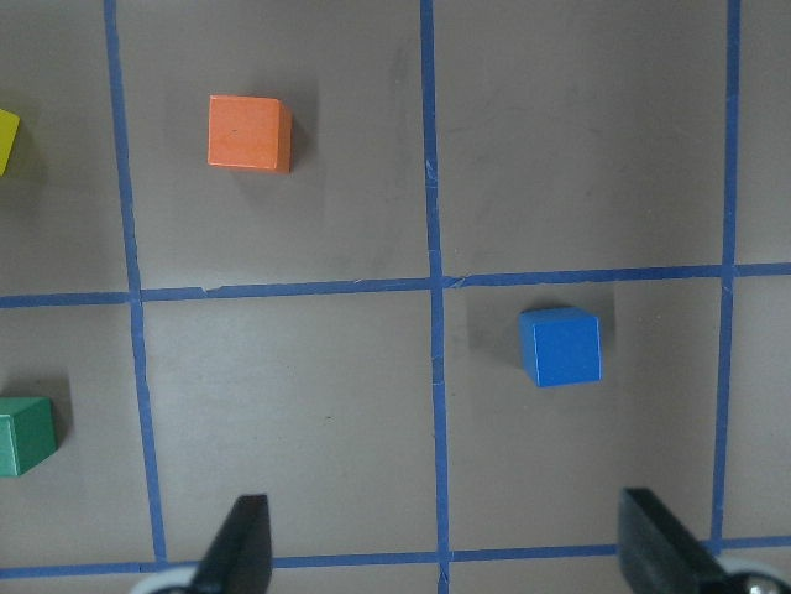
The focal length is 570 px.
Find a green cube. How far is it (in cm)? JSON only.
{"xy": [26, 417], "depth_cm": 44.8}
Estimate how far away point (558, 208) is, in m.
0.46
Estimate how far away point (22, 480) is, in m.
0.49
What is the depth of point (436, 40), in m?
0.44
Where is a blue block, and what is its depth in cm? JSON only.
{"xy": [561, 347], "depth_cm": 42.1}
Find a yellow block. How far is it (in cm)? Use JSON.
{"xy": [9, 123], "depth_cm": 43.6}
